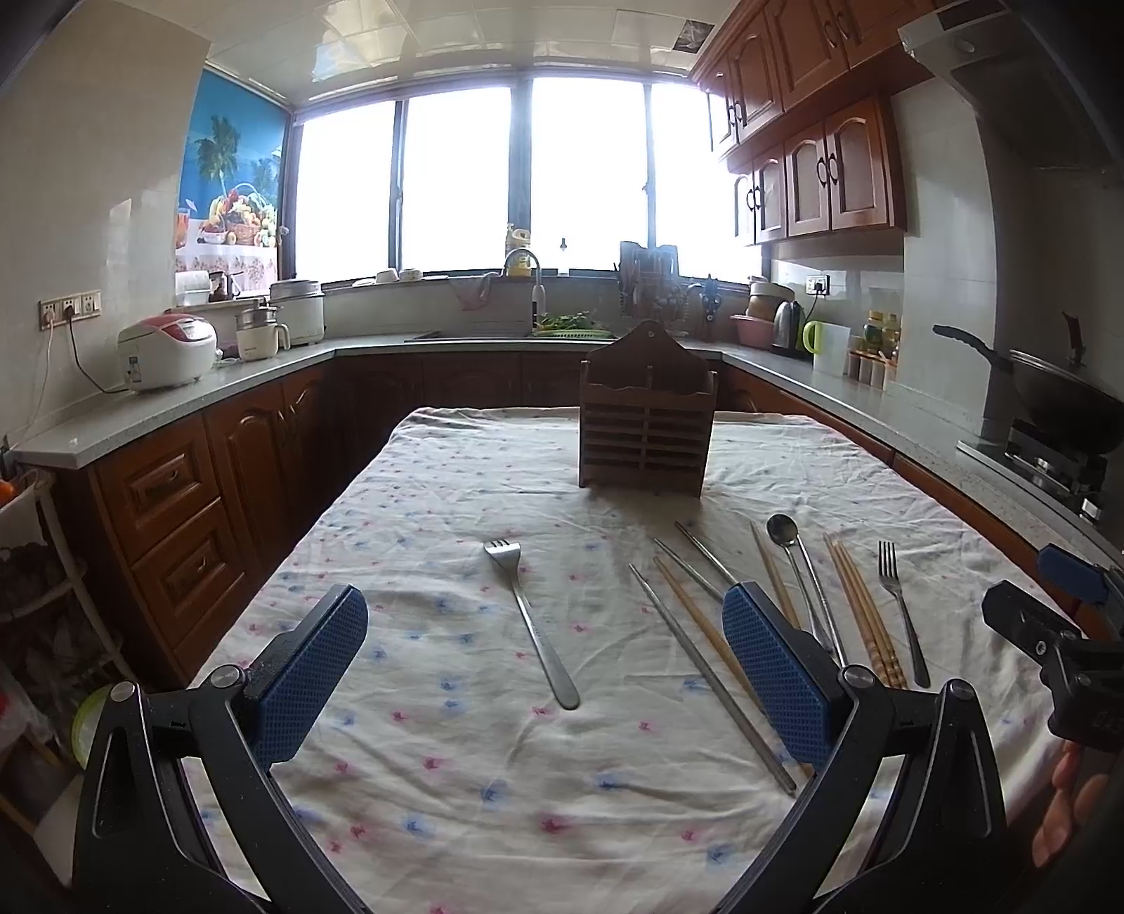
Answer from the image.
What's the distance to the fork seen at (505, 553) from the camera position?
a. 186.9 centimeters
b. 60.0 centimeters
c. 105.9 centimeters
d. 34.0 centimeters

d

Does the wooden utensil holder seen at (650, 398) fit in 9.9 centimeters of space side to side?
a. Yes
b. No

b

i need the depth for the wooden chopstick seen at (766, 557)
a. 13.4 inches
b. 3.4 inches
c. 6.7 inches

a

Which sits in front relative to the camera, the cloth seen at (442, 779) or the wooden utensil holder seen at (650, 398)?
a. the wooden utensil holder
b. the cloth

b

